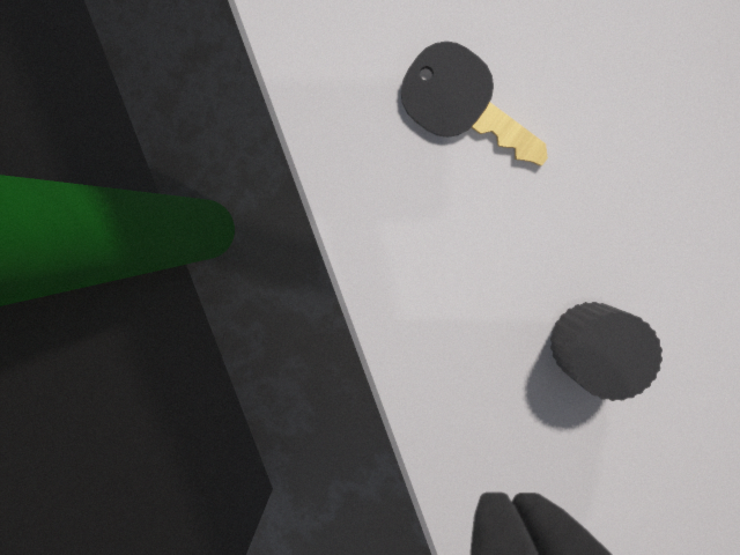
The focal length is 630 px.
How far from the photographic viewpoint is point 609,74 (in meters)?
0.18

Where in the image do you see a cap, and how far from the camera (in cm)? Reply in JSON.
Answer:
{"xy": [606, 350], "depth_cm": 16.9}

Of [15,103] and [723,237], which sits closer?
[723,237]

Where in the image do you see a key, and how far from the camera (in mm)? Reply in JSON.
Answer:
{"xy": [463, 100], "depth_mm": 181}

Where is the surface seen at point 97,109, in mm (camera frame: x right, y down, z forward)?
(-356, -220, 818)

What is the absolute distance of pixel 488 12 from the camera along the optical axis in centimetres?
18.2

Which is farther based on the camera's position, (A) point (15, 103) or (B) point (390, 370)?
(A) point (15, 103)

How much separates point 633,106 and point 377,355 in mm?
105

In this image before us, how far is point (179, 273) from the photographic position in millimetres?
904

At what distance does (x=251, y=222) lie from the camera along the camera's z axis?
3.077 feet

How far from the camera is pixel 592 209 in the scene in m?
0.19

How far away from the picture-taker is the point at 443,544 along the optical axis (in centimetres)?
19.7

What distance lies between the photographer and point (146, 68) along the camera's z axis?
36.23 inches

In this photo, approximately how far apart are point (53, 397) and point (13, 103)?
0.984 ft

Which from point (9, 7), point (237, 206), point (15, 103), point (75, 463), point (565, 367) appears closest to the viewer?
point (565, 367)

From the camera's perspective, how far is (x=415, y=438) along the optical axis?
19.4 cm

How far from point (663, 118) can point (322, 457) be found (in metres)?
0.86

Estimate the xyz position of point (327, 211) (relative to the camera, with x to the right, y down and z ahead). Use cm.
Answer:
(-1.3, -2.0, 18.8)

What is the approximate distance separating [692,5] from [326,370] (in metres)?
0.82
